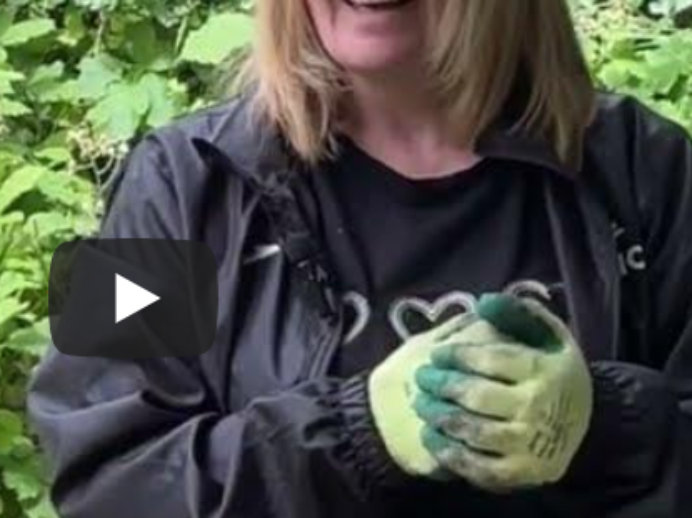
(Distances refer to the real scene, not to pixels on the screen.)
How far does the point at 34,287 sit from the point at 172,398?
1.68 meters

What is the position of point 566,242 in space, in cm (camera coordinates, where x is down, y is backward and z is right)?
(-1, -184, 16)

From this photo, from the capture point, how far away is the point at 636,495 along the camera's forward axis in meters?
1.71

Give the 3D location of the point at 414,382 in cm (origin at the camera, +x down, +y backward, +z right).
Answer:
(8, -164, 5)

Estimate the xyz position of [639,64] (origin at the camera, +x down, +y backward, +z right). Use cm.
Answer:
(-33, -410, 49)

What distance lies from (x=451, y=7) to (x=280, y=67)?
0.46 ft

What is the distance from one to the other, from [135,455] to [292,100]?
1.01 feet

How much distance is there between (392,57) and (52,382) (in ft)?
1.15

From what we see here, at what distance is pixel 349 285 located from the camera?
1.81 metres

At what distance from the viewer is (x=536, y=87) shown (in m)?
1.87

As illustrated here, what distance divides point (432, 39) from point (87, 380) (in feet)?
1.18

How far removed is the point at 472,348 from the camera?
163 cm

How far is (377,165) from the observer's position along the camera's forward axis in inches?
73.0

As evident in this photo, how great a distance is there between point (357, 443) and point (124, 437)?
176 mm

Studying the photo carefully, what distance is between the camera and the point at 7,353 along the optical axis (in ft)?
11.0

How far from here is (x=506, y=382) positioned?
1.62 metres

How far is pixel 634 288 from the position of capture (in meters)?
1.84

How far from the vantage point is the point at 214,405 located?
177cm
